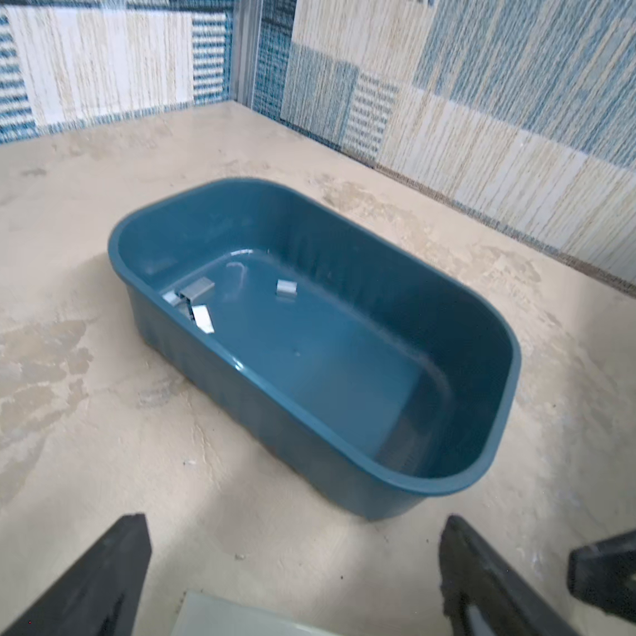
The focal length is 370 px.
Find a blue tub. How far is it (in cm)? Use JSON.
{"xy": [365, 372], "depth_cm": 27.6}
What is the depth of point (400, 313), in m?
0.29
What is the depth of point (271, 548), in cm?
18.7
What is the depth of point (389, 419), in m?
0.25
